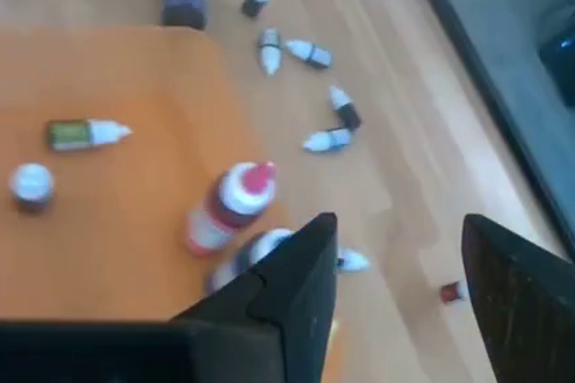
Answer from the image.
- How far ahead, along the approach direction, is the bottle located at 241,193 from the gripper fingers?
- 13.2 centimetres
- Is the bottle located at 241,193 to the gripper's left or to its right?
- Left
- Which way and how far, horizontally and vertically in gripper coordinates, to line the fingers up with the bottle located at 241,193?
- 7.5 centimetres left, then 4.4 centimetres down
